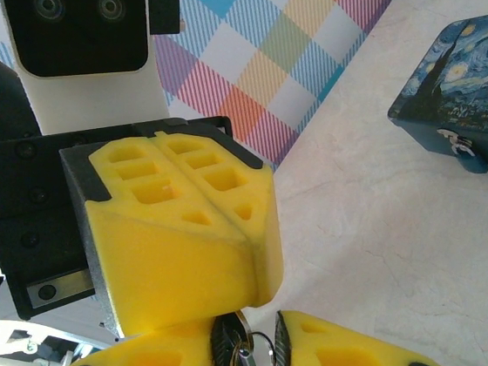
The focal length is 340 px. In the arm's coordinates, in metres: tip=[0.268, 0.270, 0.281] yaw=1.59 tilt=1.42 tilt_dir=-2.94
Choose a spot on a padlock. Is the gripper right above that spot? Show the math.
Padlock: pixel (470, 160)
Going straight down, the gripper lands at: (248, 328)
Gap right in the image ≈ 0.066 m
Gap up in the image ≈ 0.244 m
Image right, in the arm's axes = (cos(yaw), sin(yaw)) = (cos(1.59), sin(1.59)) = (-0.019, 1.000)
Image up, in the arm's axes = (-sin(yaw), cos(yaw)) = (-1.000, -0.019)
Move = gap right × image right + gap up × image up = 0.066 × (-0.019, 1.000) + 0.244 × (-1.000, -0.019) = (-0.245, 0.061) m
Goal = tip + move = (0.268, 0.270) + (-0.245, 0.061) = (0.023, 0.331) m
Length of the move = √((-0.245)² + 0.061²) = 0.252 m
Lined up (within 0.02 m)? 0.252 ≥ 0.02, so no
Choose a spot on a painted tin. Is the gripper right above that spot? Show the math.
Painted tin: pixel (469, 81)
Going straight down, the gripper lands at: (248, 328)
Gap right in the image ≈ 0.110 m
Gap up in the image ≈ 0.274 m
Image right, in the arm's axes = (cos(yaw), sin(yaw)) = (cos(1.59), sin(1.59)) = (-0.019, 1.000)
Image up, in the arm's axes = (-sin(yaw), cos(yaw)) = (-1.000, -0.019)
Move = gap right × image right + gap up × image up = 0.110 × (-0.019, 1.000) + 0.274 × (-1.000, -0.019) = (-0.276, 0.105) m
Goal = tip + move = (0.268, 0.270) + (-0.276, 0.105) = (-0.008, 0.375) m
Length of the move = √((-0.276)² + 0.105²) = 0.295 m
Lined up (within 0.02 m)? 0.295 ≥ 0.02, so no
